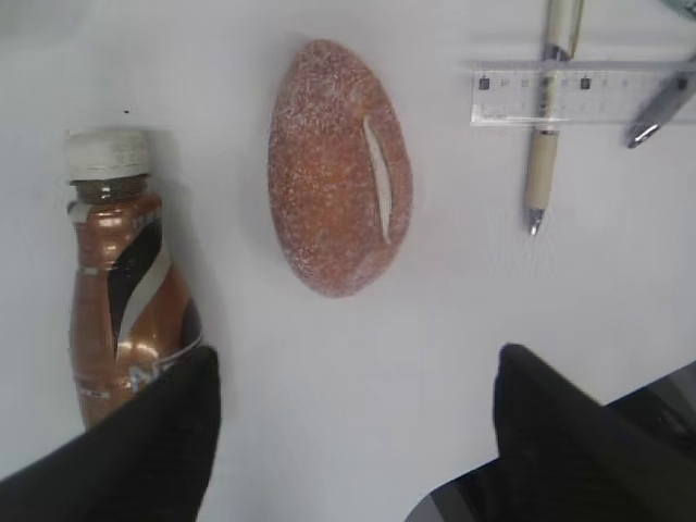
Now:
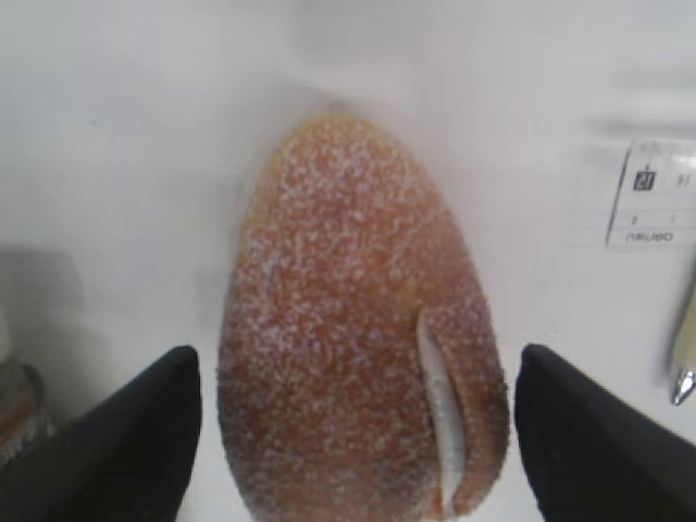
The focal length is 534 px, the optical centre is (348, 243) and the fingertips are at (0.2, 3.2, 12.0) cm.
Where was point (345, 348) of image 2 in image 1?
[329, 123]
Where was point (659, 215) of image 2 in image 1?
[497, 105]
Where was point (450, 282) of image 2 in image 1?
[378, 102]
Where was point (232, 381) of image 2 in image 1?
[277, 148]
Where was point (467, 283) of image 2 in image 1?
[386, 104]
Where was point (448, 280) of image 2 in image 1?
[377, 101]
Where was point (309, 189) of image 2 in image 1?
[312, 63]
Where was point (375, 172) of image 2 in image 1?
[342, 58]
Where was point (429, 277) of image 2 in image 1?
[368, 99]
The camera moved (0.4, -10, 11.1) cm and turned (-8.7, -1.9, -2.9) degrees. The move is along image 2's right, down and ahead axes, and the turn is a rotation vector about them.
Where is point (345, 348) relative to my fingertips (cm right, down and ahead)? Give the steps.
Match in image 1: (329, 123)
Lens distortion: small
Without the rotation = (329, 123) rotated by (8.7, 1.9, 2.9) degrees = (355, 34)
Shift in y = 34 - 348 = -314 px
Pixels from centre = 34 - 243 = -209 px
Depth = (focal length * move down - pixels from centre * move ahead) / shift = (534 * (-10) - (-209) * 11.1) / (-314) = (-5340 - (-2319.9)) / (-314) = -3020.1 / (-314) = 9.6 cm
Right of the camera = (x - centre x) * depth / focal length = (345 - 348) * 9.6 / 534 = -0.1 cm
Down from the camera = (y - centre y) * depth / focal length = (348 - 243) * 9.6 / 534 = 1.9 cm
Offset = (right, down, depth) - fingertips = (-0.1, 1.9, 9.6) - (0.2, 3.2, 12.0) = (-0.3, -1.3, -2.4) cm
Would the fingertips close on that exact spot? no
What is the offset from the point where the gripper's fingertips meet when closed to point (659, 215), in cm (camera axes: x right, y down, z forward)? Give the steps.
Match in image 1: (497, 105)
Lens distortion: small
Without the rotation = (497, 105) rotated by (8.7, 1.9, 2.9) degrees = (534, 21)
Shift in y = 21 - 215 = -194 px
Pixels from centre = 21 - 243 = -222 px
Depth = (focal length * move down - pixels from centre * move ahead) / shift = (534 * (-10) - (-222) * 11.1) / (-194) = (-5340 - (-2464.2)) / (-194) = -2875.8 / (-194) = 14.8 cm
Right of the camera = (x - centre x) * depth / focal length = (659 - 348) * 14.8 / 534 = 8.6 cm
Down from the camera = (y - centre y) * depth / focal length = (215 - 243) * 14.8 / 534 = -0.8 cm
Offset = (right, down, depth) - fingertips = (8.6, -0.8, 14.8) - (0.2, 3.2, 12.0) = (8.4, -4.0, 2.8) cm
Would the fingertips close on that exact spot? no
